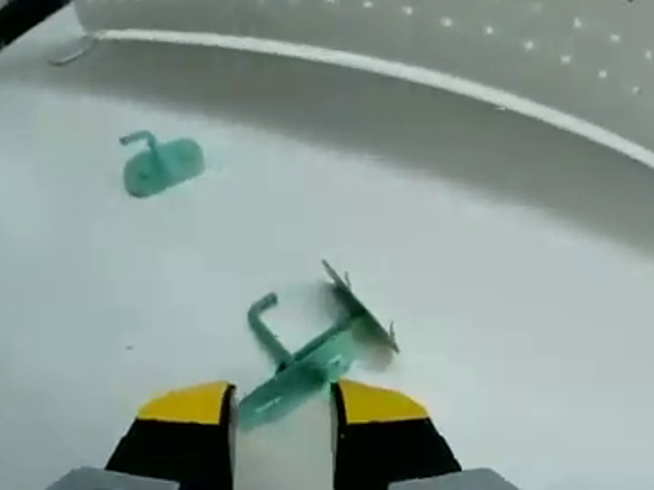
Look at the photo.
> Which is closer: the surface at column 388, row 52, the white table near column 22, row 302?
The white table near column 22, row 302.
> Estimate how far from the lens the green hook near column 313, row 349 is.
13.6 cm.
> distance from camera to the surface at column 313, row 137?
I'd estimate 20.4 cm.
